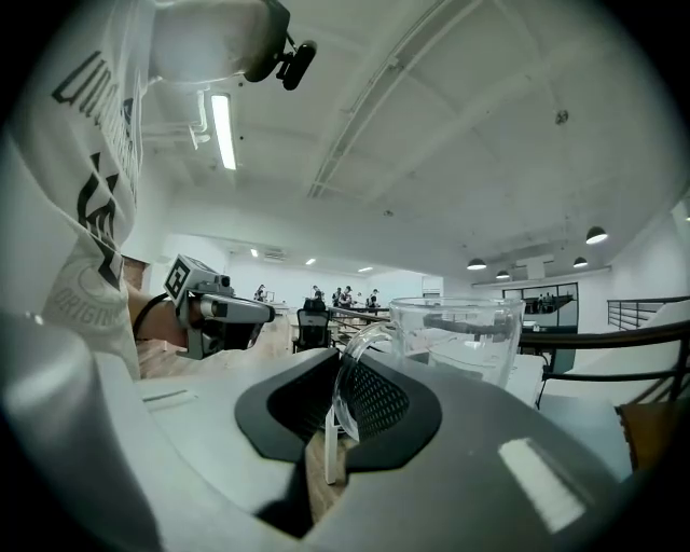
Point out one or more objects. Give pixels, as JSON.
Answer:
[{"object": "cup", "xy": [459, 340]}]

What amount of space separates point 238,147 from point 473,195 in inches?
186.14

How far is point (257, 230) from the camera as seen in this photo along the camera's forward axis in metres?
3.007

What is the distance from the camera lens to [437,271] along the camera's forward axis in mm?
4985

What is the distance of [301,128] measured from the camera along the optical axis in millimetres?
1863

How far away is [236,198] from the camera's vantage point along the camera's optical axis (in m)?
2.845

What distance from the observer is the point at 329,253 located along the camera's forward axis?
3.607m

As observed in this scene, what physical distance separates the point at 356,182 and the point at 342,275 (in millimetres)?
3227

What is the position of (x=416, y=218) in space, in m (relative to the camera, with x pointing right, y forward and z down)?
(1.969, 4.262, -1.445)

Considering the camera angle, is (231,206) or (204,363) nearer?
(204,363)

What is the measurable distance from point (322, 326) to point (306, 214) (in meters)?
2.369

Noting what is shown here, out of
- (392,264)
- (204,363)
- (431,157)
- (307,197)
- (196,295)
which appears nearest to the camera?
(196,295)

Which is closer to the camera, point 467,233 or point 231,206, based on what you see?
point 231,206

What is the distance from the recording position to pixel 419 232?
468.6 cm

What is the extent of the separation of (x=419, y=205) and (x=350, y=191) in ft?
5.686

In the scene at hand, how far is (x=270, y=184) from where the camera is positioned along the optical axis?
3.125 meters

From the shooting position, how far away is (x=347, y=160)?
2548mm

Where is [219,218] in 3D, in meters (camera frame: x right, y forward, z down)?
(-2.523, 2.701, -1.028)
